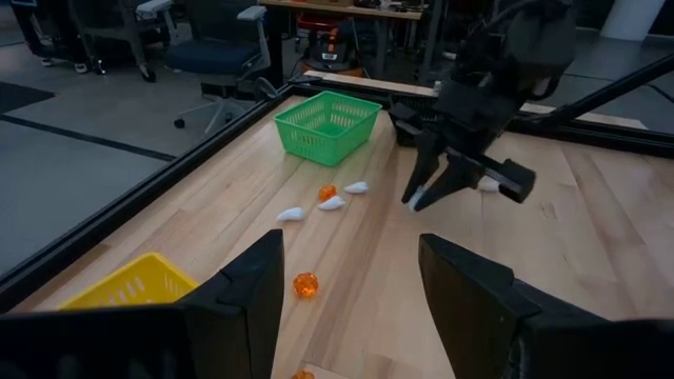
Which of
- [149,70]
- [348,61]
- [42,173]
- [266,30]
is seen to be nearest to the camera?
[42,173]

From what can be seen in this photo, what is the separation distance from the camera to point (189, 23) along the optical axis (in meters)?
2.28

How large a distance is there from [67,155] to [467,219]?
2400 millimetres

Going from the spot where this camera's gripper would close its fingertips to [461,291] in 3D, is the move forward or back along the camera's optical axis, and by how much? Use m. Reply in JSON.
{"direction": "back", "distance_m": 0.027}

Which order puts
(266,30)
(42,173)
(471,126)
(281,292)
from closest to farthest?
1. (281,292)
2. (471,126)
3. (42,173)
4. (266,30)

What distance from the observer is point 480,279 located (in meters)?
0.08

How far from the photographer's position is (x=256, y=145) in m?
0.54

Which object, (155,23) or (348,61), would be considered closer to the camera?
(348,61)

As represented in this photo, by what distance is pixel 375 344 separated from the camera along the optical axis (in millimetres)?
278

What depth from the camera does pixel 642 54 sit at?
4.35 meters

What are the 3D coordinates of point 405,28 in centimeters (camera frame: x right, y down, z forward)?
(64.3, -157.6, 326.7)

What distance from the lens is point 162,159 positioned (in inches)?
79.72

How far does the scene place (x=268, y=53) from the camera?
2215 millimetres

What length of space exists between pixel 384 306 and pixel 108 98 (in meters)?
3.23

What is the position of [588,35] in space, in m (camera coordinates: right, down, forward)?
(3.871, -2.448, 5.244)

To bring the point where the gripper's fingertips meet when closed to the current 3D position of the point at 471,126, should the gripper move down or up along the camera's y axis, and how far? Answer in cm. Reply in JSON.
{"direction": "up", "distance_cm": 8.5}

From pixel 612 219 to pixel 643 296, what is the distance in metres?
0.13

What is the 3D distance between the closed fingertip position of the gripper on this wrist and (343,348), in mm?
195

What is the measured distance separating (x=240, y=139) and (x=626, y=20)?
588.4 centimetres

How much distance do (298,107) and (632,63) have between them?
5.08 m

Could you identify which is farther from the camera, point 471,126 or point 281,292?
point 471,126

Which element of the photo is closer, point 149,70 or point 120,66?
point 149,70

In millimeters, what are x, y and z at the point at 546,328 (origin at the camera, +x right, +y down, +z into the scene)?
(35, 23, 58)

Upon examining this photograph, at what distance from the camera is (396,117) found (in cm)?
41.1

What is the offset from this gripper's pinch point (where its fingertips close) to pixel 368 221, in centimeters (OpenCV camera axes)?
(2.4, 1.5, 29.5)

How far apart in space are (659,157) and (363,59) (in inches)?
97.67

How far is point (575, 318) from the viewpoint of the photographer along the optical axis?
0.06m
